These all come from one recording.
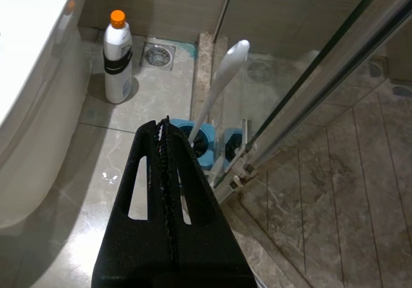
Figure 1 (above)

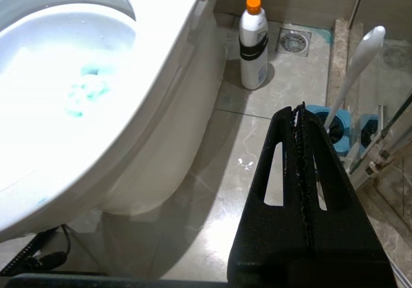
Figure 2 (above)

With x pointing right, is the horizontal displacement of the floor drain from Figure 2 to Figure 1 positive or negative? Negative.
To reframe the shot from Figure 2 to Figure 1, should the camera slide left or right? Right.
